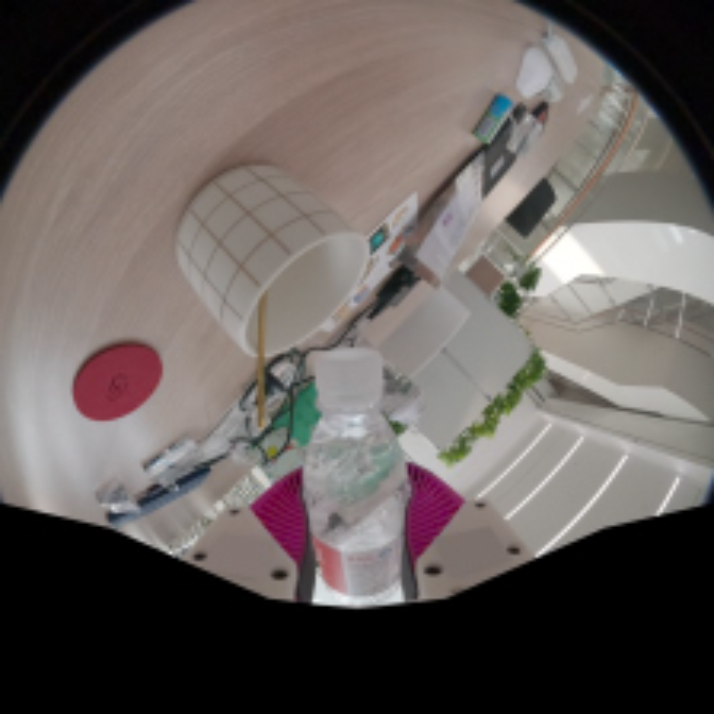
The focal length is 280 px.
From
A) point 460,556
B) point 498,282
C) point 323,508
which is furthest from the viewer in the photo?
point 498,282

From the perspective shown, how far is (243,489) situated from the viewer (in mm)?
2680

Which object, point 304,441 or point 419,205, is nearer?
point 419,205

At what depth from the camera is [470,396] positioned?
2.706 m

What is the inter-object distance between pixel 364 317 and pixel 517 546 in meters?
0.452

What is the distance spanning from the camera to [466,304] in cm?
272.0

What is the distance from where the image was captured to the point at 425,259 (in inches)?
15.80

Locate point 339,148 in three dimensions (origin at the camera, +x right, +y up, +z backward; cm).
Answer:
(-1.4, 14.8, -15.7)

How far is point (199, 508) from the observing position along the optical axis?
2.344 feet

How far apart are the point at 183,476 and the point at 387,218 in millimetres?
548

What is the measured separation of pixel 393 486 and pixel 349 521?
2.4 centimetres

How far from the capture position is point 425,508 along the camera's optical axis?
98 mm

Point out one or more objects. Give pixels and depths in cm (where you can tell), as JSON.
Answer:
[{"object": "clear plastic water bottle", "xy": [355, 479]}, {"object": "pale round table", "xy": [192, 160], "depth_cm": 9.3}, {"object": "red round disc", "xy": [122, 380], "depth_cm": 15.6}]

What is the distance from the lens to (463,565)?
6.1cm

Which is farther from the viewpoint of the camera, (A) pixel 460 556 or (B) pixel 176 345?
(B) pixel 176 345

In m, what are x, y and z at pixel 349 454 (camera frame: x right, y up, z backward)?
(-0.004, -0.040, -0.107)

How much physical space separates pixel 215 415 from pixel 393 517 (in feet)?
1.056

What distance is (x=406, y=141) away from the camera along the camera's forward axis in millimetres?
193
